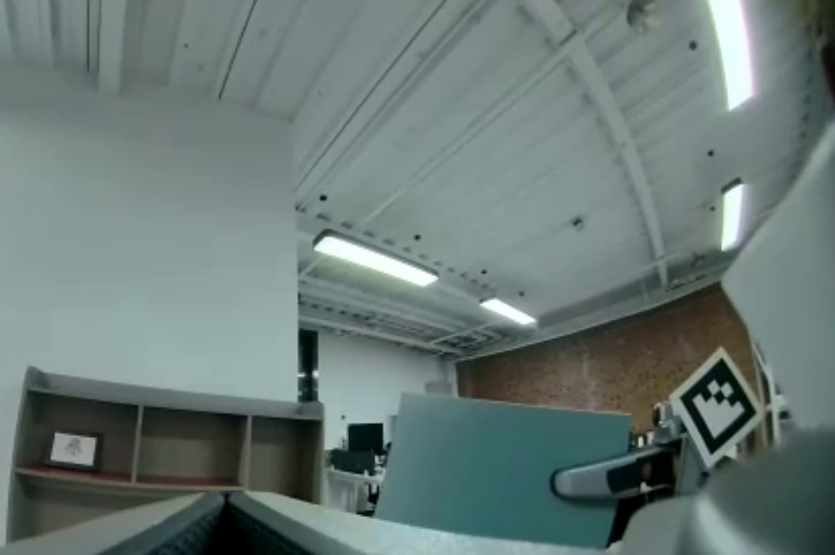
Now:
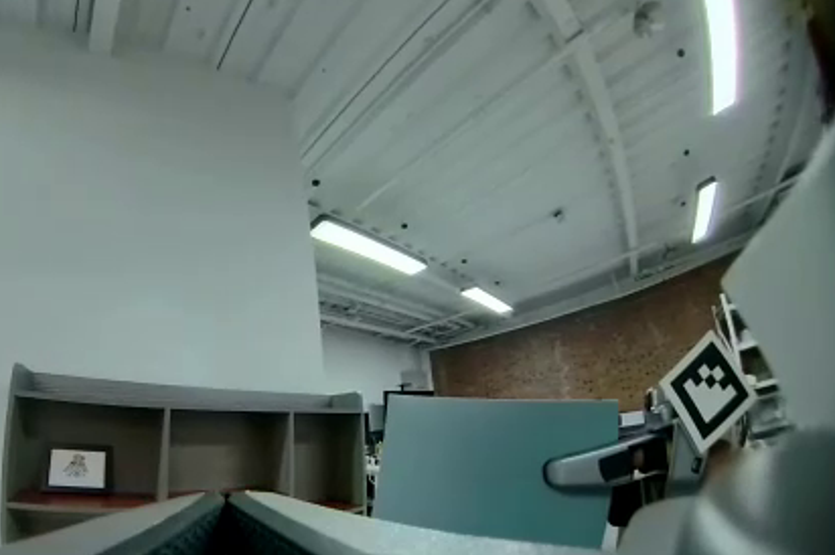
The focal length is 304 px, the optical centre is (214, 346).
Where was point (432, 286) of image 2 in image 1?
[451, 297]
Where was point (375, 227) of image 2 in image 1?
[388, 240]
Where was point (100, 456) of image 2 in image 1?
[92, 441]
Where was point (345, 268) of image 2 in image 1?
[359, 279]
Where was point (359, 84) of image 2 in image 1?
[355, 103]
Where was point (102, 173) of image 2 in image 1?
[106, 208]
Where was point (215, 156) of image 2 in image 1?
[208, 187]
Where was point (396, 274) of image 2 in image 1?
[409, 286]
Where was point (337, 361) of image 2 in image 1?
[359, 369]
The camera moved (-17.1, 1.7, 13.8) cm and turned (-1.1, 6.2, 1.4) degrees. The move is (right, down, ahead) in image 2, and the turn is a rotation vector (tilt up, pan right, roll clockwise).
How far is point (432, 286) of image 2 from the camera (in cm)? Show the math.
Same point in image 1: (451, 297)
Lens distortion: too large to triangulate
Estimated depth: about 339.3 cm
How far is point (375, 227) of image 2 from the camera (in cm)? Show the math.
Same point in image 1: (388, 240)
Lens distortion: too large to triangulate
Estimated depth: about 240.5 cm
